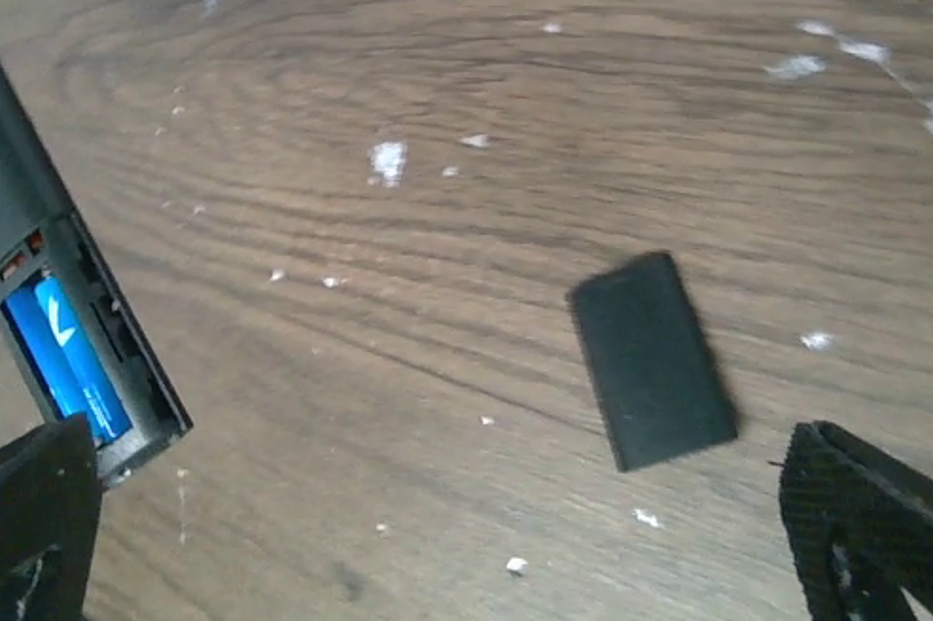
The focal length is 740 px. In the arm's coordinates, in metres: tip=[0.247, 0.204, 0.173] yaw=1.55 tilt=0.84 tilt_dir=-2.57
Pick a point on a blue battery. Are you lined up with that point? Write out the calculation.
Blue battery: pixel (106, 415)
Where the gripper would land if lowered straight down: (737, 417)
Offset right in the picture ≈ -0.115 m
Offset up in the picture ≈ 0.002 m
Picture right, in the arm's axes = (cos(yaw), sin(yaw)) = (cos(1.55), sin(1.55)) = (0.021, 1.000)
Picture up, in the arm's axes = (-sin(yaw), cos(yaw)) = (-1.000, 0.021)
Move = offset right * picture right + offset up * picture up = -0.115 * (0.021, 1.000) + 0.002 * (-1.000, 0.021) = (-0.004, -0.115) m
Goal = tip + move = (0.247, 0.204) + (-0.004, -0.115) = (0.243, 0.089) m
Length of the move = sqrt((-0.004)^2 + (-0.115)^2) = 0.115 m
Lined up (within 0.02 m)? 0.115 >= 0.02, so no
